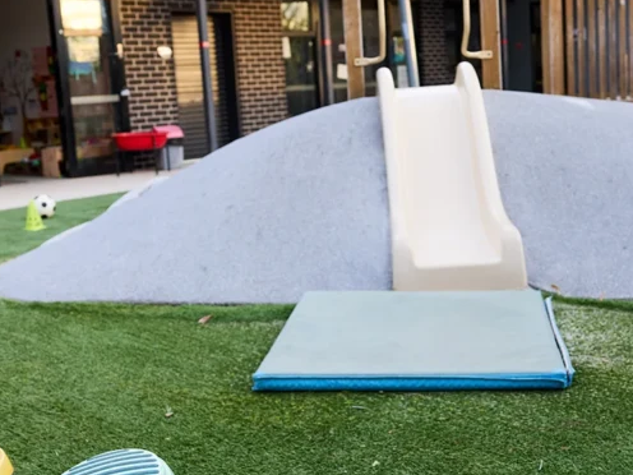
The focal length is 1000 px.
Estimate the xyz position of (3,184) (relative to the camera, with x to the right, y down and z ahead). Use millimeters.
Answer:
(-4062, -677, 13045)

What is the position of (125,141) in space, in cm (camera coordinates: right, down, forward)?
(-253, -127, 1336)

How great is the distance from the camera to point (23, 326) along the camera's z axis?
15.1ft

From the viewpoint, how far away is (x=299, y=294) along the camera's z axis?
4877 millimetres

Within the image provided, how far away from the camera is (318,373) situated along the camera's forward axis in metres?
3.44

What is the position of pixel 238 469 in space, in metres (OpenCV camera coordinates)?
(-0.22, 0.65, 2.76)

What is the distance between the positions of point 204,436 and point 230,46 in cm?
1304

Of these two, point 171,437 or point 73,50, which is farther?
point 73,50

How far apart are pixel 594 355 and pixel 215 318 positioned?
178 cm

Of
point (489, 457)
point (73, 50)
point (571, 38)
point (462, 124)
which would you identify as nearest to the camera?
point (489, 457)

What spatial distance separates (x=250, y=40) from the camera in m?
15.7

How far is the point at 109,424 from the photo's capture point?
126 inches

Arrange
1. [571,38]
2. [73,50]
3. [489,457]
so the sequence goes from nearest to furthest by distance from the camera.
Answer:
[489,457] < [571,38] < [73,50]

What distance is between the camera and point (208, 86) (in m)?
12.2

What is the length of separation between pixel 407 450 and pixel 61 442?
1.07m

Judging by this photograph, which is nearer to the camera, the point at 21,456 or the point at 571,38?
the point at 21,456

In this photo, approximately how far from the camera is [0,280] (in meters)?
5.67

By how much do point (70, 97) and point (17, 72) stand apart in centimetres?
246

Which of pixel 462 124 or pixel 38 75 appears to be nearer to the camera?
pixel 462 124

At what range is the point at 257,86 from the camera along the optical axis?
15852 mm

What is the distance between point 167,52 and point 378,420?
1199 centimetres

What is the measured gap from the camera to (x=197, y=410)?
331cm

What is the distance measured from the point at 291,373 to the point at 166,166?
35.1 ft
